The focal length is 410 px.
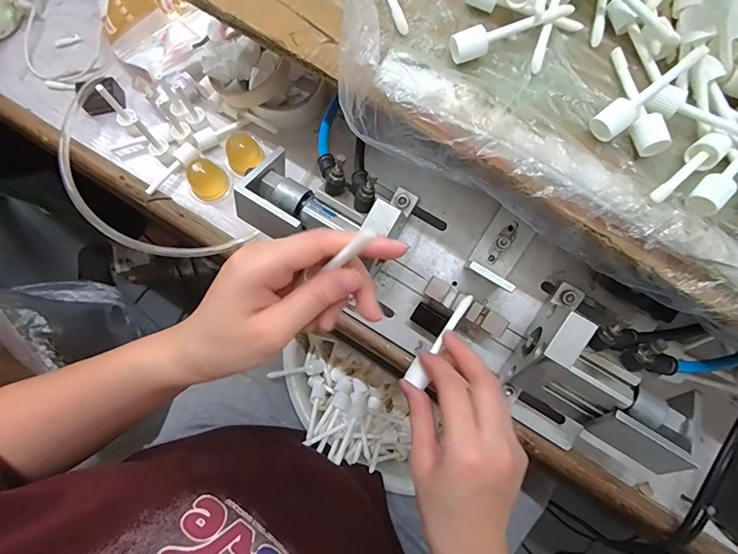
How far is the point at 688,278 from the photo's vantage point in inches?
9.50

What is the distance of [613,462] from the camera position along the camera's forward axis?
1.197 ft

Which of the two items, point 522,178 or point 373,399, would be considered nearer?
point 522,178

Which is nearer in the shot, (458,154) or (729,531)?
(458,154)

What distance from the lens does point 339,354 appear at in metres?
0.568

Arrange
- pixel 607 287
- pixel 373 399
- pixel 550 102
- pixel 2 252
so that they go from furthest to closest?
pixel 2 252 > pixel 373 399 > pixel 607 287 > pixel 550 102

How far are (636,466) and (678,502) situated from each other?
4.5cm

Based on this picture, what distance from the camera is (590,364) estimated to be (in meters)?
0.287

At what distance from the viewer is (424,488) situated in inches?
10.03

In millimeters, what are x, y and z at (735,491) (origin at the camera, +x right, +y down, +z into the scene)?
(319, 187, 354)

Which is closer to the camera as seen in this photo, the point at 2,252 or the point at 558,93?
the point at 558,93

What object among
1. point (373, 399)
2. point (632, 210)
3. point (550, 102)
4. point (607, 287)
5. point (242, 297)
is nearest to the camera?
point (242, 297)

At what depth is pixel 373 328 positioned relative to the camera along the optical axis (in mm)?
373

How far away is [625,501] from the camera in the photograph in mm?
347

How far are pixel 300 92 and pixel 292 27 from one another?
15.7cm

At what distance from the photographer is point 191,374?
0.748 ft

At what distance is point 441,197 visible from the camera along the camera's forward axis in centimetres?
35.4

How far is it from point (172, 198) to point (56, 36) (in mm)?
246

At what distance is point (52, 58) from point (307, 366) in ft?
1.526

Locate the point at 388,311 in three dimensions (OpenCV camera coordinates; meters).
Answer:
(0.017, 0.031, 0.369)

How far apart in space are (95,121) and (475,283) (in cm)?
42.7

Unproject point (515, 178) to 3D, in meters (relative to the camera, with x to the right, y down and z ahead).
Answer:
(0.089, -0.060, 0.248)

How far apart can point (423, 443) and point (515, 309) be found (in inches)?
5.71
